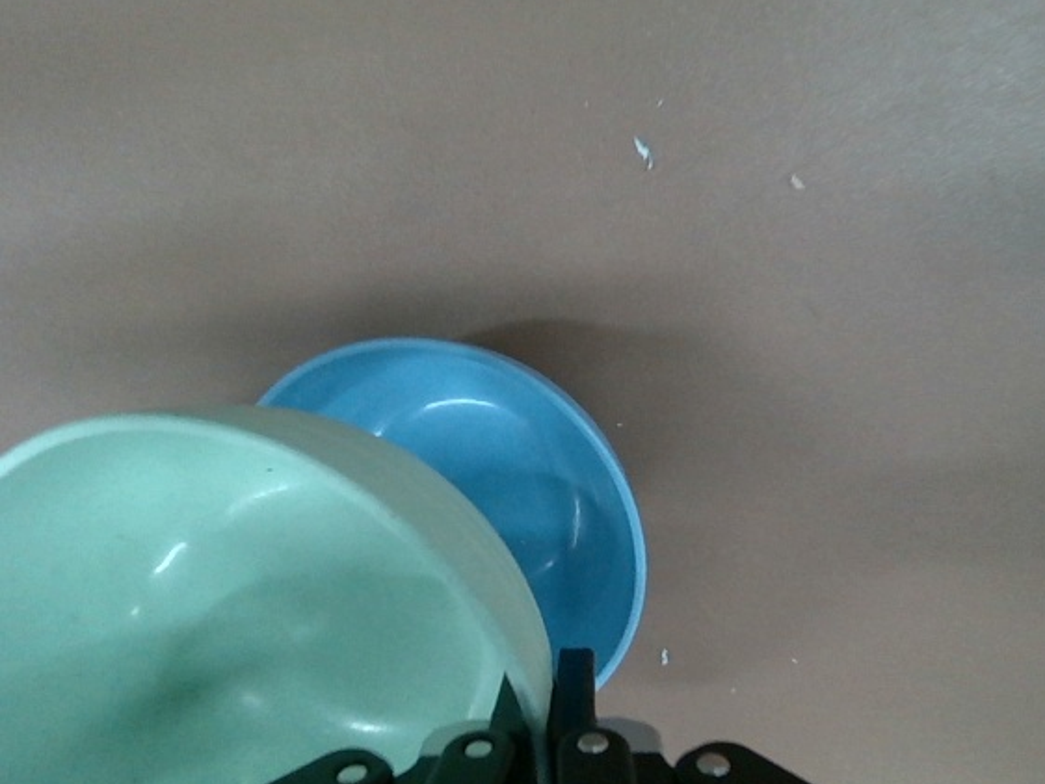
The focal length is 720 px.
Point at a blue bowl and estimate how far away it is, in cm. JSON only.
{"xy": [512, 500], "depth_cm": 25.3}
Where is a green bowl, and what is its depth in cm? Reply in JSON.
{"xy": [242, 628], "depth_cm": 17.1}
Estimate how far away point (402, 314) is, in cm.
24.9
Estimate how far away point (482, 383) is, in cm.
24.0
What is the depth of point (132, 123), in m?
0.243
